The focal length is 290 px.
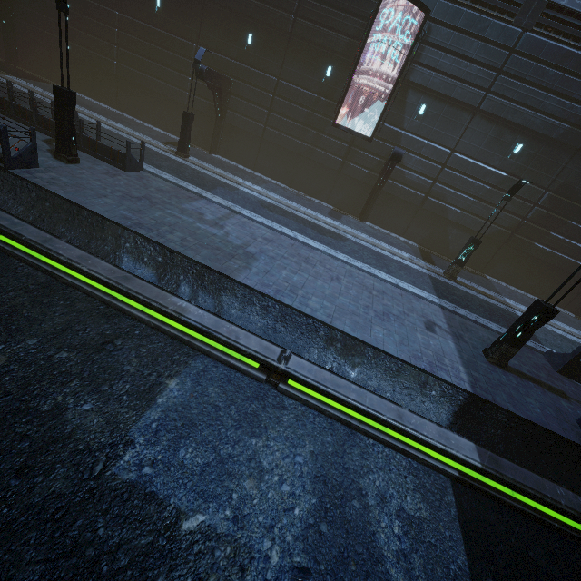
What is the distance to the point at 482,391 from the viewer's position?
8.30 m

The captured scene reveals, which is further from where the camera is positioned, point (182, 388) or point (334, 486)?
point (182, 388)

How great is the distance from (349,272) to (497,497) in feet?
26.4

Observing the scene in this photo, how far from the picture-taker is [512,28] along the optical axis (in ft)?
49.2

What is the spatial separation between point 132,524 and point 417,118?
21.9 meters

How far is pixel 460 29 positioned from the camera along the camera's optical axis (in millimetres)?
15547

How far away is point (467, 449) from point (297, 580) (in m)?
4.70

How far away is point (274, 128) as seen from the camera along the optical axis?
20094mm

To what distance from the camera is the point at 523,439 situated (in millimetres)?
7957

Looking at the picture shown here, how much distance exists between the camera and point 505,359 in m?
9.69

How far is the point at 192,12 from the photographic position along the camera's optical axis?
1866 cm

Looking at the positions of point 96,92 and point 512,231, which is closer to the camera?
point 512,231

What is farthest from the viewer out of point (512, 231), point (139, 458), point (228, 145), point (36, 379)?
point (228, 145)

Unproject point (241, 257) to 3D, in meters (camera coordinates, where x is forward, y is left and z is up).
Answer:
(9.88, 1.68, 1.13)

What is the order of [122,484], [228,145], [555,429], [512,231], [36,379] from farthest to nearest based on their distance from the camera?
[228,145]
[512,231]
[555,429]
[36,379]
[122,484]

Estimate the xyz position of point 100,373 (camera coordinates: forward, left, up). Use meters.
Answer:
(5.97, 3.91, -1.71)

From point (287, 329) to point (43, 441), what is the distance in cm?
558

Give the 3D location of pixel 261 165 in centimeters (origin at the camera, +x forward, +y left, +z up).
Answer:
(2153, 212, 925)

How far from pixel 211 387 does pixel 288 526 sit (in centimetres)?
303

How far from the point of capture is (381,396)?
23.7 ft

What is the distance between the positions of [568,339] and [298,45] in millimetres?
22597

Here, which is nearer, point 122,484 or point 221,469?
point 122,484

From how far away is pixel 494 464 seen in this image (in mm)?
6688
